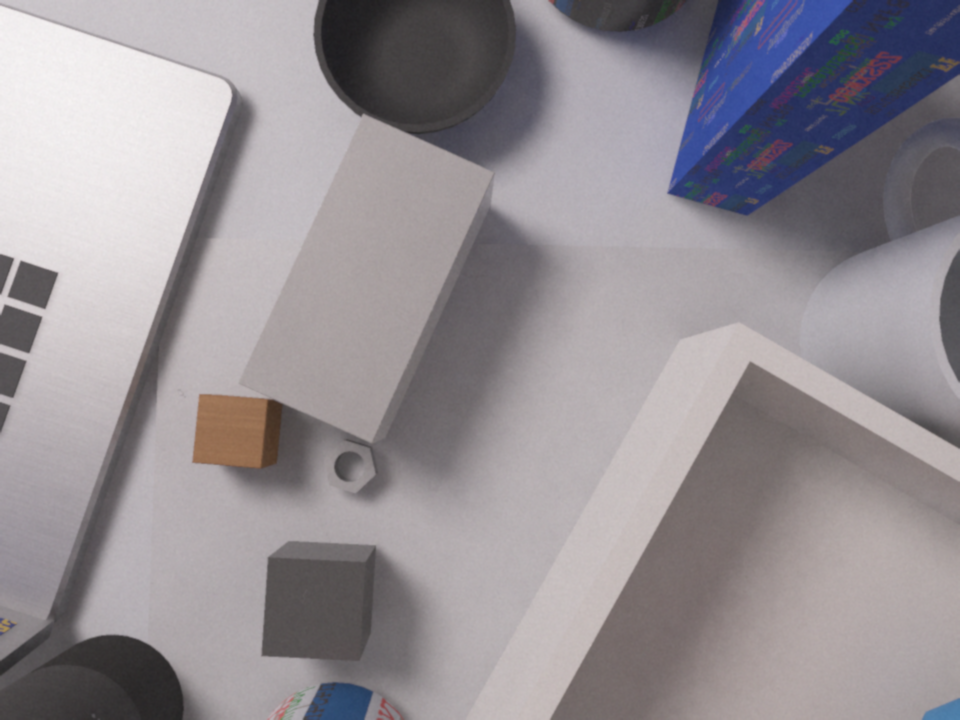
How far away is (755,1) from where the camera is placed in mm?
282

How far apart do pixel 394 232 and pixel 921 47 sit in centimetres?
17.4

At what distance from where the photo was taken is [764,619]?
340 mm

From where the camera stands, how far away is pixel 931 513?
0.343m

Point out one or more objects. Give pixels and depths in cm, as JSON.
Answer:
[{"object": "bowl", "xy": [415, 57], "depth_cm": 34.9}, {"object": "cube", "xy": [318, 601], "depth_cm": 30.4}]

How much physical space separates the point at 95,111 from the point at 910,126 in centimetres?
34.7

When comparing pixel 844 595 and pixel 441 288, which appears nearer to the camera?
pixel 441 288

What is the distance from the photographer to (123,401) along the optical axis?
0.332 m

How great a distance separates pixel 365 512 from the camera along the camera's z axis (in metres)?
0.342

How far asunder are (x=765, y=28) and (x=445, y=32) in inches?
5.70

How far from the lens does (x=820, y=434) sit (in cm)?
32.4

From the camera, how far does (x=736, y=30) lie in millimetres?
300

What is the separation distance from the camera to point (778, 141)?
26.8 centimetres

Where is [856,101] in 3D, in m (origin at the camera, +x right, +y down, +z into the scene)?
(0.105, -0.072, 0.228)

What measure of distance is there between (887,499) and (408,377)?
8.15 inches

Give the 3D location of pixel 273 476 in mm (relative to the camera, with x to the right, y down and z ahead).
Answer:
(-86, 49, 342)

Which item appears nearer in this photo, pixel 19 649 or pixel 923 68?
pixel 923 68

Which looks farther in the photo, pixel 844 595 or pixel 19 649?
pixel 844 595
